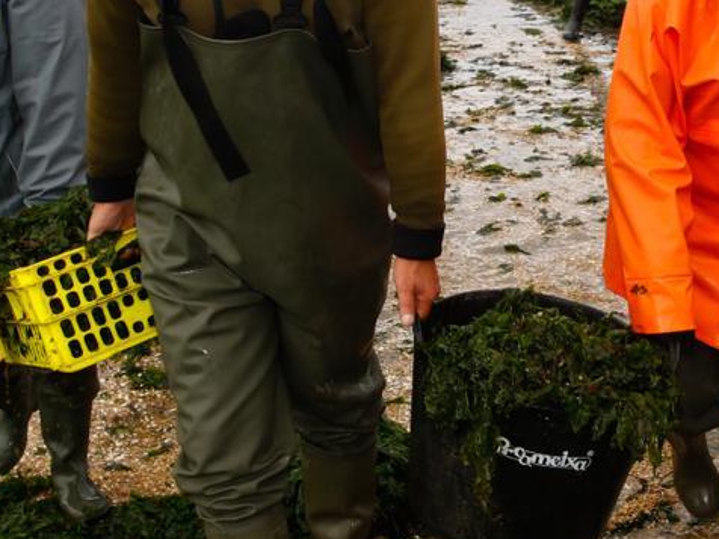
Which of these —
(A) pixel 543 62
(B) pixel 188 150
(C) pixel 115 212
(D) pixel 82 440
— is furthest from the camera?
(A) pixel 543 62

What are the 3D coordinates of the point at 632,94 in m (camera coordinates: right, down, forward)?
(0.64, -0.42, 3.15)

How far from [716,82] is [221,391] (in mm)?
1357

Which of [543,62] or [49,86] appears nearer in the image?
[49,86]

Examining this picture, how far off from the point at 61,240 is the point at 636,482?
1985 mm

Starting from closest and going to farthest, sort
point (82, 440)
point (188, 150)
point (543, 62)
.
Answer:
point (188, 150), point (82, 440), point (543, 62)

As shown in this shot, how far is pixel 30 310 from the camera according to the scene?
380 cm

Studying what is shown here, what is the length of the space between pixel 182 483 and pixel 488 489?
72cm

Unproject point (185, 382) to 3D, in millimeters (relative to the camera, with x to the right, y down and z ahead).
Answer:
(-393, 259, 3220)

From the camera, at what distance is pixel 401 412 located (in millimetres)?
5131

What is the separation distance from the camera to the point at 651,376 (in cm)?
319

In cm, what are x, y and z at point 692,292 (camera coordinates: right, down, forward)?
(83, 6, 330)

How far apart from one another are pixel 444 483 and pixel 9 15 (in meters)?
1.95

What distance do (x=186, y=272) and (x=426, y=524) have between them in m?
0.99

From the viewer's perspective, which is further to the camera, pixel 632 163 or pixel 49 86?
pixel 49 86

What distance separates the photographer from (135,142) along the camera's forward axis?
344 centimetres

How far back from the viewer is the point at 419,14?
305 centimetres

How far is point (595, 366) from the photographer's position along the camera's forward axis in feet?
10.6

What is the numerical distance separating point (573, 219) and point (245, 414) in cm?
412

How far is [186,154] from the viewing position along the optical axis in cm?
308

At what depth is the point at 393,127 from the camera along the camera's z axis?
10.3ft

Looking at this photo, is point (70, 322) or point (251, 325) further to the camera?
point (70, 322)

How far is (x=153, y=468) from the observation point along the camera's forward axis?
4.92 m
